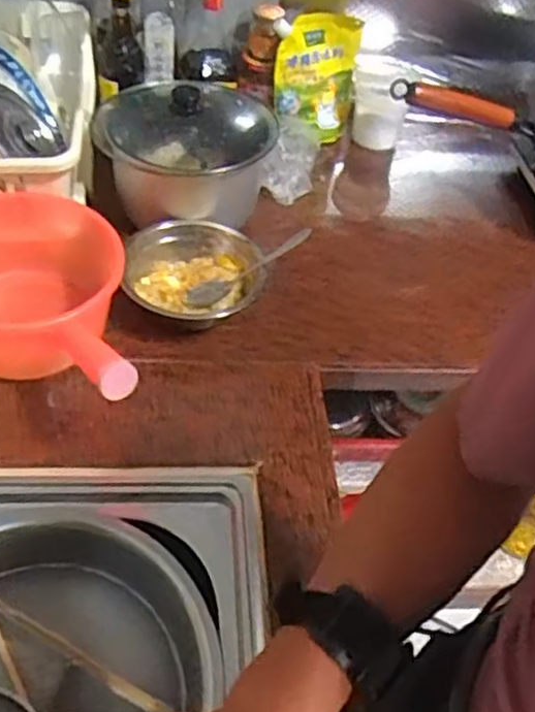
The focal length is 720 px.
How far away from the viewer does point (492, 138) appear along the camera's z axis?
1.25 m

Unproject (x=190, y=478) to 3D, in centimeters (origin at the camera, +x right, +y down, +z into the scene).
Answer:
(-7.8, 12.3, 73.3)

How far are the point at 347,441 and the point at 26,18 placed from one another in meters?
0.78

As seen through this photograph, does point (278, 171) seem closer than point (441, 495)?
No

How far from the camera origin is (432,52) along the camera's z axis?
45.79 inches

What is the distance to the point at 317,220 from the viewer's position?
104.2 cm

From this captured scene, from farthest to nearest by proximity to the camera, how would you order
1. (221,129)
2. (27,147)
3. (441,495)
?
(221,129), (27,147), (441,495)

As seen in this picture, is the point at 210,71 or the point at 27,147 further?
the point at 210,71

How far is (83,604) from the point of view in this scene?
2.312ft

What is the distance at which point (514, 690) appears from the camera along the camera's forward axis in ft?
1.24

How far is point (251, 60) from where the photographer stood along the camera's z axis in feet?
3.46

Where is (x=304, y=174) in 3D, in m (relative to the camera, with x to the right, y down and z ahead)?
(0.052, -0.259, 1.015)

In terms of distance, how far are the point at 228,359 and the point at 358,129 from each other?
51.3cm

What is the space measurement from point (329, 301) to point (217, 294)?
0.16m

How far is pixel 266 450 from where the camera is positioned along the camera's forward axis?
0.75 meters

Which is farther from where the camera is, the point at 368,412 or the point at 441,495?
the point at 368,412

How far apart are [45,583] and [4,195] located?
1.371ft

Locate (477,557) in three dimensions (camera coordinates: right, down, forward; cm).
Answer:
(12.7, 12.2, 45.3)

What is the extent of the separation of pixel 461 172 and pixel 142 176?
0.66m

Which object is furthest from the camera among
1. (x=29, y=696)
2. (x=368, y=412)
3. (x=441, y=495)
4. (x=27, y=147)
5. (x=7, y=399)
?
(x=368, y=412)

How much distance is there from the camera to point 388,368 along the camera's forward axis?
2.776ft

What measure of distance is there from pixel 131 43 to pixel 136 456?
0.57m

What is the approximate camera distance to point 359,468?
116.0cm
